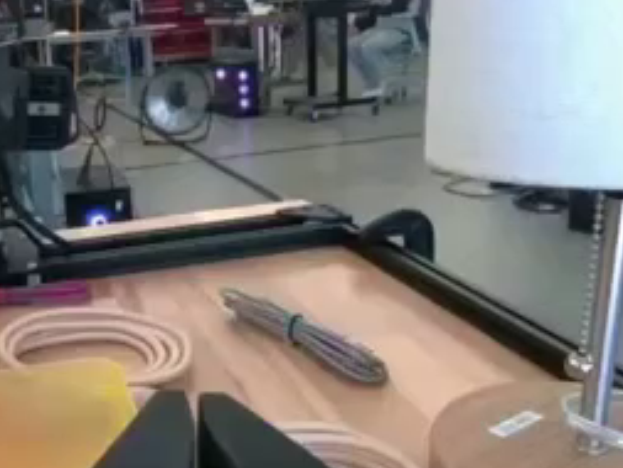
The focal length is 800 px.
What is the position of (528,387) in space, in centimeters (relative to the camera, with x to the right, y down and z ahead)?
(11.3, 8.4, 46.6)

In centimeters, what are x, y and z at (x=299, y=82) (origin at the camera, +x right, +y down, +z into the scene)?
(-10.0, -89.3, 494.2)

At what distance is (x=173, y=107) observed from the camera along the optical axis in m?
4.395

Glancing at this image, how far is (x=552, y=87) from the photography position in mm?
307

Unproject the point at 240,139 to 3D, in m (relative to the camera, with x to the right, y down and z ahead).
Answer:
(-0.406, -0.516, 4.463)

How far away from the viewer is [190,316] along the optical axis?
0.652m

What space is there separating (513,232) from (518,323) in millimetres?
3034

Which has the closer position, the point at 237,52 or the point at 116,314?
the point at 116,314

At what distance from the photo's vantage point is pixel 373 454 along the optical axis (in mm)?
433

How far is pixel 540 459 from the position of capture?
1.303 feet

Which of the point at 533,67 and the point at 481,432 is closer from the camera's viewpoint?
the point at 533,67

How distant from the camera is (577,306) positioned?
2799mm

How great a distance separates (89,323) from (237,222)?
0.264 metres

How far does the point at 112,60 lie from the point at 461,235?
7.004 ft

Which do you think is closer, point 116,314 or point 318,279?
point 116,314

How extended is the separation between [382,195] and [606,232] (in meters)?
3.298

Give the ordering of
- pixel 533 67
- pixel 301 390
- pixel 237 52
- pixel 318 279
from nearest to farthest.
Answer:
pixel 533 67 → pixel 301 390 → pixel 318 279 → pixel 237 52

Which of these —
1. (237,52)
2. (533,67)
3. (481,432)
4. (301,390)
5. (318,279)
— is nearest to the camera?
(533,67)

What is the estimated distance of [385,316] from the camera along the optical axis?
0.653 meters

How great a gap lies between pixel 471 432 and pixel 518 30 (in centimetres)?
20.3

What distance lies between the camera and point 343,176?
13.085ft

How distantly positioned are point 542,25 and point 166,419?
0.249m

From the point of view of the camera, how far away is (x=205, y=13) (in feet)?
15.105
